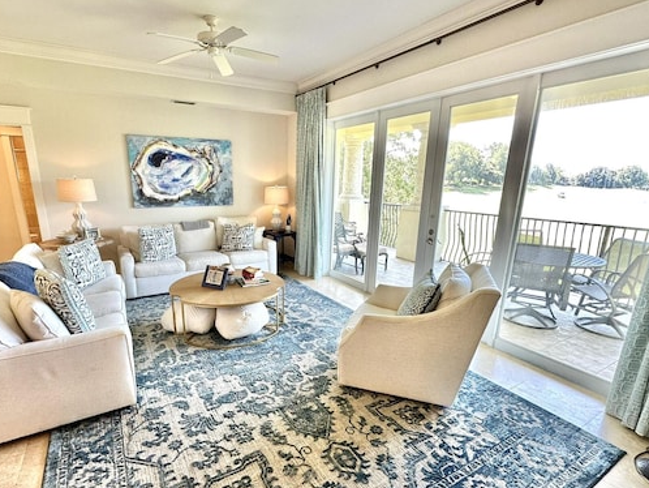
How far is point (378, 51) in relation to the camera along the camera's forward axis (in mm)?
3774

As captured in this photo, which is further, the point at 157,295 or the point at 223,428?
the point at 157,295

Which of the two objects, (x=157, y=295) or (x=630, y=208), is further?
(x=157, y=295)

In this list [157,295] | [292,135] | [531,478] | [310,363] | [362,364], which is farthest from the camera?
[292,135]

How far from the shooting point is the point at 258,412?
2.11m

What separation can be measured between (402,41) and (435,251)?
2.04 meters

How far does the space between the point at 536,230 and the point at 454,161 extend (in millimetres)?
960

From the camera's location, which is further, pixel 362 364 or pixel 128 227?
pixel 128 227

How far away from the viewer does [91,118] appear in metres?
4.14

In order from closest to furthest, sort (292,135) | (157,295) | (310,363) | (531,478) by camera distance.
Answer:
(531,478) → (310,363) → (157,295) → (292,135)

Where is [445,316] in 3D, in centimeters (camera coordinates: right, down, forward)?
(69, 43, 206)

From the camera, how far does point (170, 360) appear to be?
2.65 metres

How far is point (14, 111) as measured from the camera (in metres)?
3.65

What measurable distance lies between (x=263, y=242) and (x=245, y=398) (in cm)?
297

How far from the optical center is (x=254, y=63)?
4115 mm

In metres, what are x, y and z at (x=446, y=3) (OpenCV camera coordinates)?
(0.90, -1.82, 2.85)

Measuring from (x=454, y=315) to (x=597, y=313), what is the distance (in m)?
1.50

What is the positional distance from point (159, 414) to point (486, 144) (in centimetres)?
328

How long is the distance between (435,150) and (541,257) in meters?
1.35

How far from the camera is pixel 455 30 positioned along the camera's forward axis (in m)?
3.07

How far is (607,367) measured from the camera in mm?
2645

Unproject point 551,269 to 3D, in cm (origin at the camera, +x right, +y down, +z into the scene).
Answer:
(177, 21, 289)

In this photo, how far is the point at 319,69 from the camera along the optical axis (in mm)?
4496
